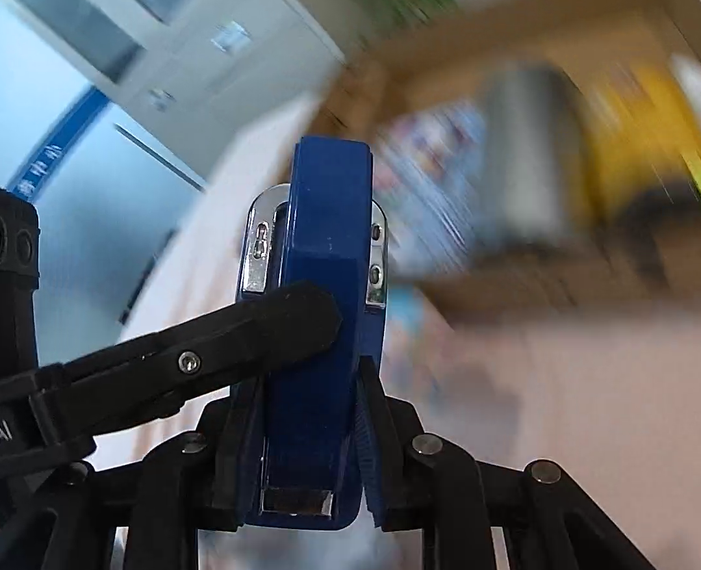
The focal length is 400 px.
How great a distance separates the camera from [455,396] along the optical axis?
0.934 ft

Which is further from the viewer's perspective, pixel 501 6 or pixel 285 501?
pixel 501 6

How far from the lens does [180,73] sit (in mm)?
1065

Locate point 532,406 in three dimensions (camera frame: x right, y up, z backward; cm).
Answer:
(12.4, -8.2, -24.3)

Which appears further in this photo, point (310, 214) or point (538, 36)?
point (538, 36)

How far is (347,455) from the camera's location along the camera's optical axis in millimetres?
121

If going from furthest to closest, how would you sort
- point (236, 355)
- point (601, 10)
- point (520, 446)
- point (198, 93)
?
1. point (198, 93)
2. point (601, 10)
3. point (520, 446)
4. point (236, 355)

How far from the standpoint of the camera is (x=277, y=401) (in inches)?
4.52

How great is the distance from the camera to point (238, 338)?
0.093 meters

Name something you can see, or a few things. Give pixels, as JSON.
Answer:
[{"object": "white cabinet", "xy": [114, 0]}, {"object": "yellow can", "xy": [640, 136]}, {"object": "stapler", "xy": [329, 305]}]

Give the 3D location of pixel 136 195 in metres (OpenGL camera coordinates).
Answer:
(-1.011, 0.420, -1.679)

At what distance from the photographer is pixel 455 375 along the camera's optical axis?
29.5 centimetres

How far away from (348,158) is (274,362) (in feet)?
0.216

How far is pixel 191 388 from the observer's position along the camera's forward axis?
87 millimetres

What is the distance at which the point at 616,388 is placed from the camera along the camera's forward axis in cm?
21.0

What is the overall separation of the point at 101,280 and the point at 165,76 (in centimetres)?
103.6

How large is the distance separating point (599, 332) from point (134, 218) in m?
1.917

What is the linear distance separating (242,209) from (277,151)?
6.08 inches
